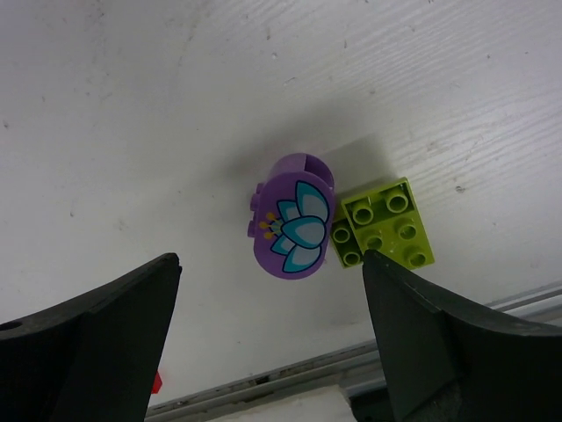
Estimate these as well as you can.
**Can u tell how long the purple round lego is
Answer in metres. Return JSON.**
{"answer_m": 0.068}

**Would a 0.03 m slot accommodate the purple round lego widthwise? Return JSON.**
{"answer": false}

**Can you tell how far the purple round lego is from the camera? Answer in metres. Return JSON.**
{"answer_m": 0.172}

